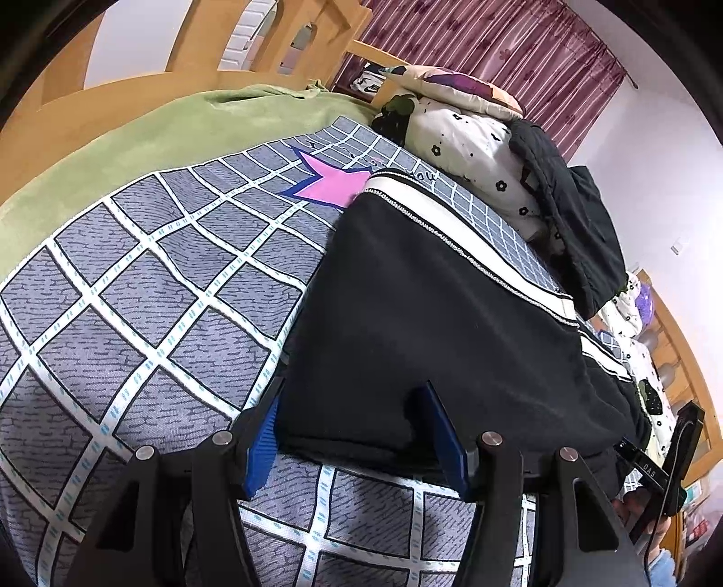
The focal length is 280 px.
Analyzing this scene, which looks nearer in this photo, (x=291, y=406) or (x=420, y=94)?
(x=291, y=406)

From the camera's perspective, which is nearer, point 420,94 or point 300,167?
point 300,167

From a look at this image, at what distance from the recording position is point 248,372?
10.4cm

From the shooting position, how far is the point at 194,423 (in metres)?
0.077

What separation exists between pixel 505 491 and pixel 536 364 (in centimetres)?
18.5

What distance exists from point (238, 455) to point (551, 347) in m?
0.271

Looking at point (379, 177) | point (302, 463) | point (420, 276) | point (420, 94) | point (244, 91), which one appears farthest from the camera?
point (420, 94)

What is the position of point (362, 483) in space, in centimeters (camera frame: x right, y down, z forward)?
(0.2, 6.7, 9.5)

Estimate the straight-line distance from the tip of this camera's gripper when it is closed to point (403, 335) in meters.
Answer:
0.035

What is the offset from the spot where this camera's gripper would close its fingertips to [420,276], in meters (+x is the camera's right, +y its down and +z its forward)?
(0.041, -0.060, 0.049)

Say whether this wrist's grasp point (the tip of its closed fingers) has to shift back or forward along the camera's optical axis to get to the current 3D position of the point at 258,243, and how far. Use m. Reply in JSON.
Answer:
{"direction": "forward", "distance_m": 0.022}

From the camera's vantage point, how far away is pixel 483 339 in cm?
17.5

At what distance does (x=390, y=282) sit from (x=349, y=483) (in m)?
0.109

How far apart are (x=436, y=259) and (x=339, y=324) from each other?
0.107 meters

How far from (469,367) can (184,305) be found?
0.500ft

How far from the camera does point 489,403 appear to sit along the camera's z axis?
141mm

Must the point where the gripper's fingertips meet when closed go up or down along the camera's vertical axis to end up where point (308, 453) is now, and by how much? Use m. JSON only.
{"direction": "down", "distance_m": 0.018}

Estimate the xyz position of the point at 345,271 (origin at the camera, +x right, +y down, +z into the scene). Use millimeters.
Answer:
(-7, -23, 150)

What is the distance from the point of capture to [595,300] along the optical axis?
1.574ft

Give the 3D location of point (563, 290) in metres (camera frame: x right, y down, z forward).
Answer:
(0.481, -0.055, 0.520)

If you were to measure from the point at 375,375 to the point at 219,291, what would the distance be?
0.266 feet

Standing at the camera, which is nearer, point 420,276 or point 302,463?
point 302,463

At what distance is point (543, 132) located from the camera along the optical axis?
0.479m

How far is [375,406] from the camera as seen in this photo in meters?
0.109

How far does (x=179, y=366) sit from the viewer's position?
0.086 meters

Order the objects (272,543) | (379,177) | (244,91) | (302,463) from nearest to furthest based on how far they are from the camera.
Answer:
(272,543)
(302,463)
(379,177)
(244,91)

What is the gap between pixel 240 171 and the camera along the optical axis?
191mm
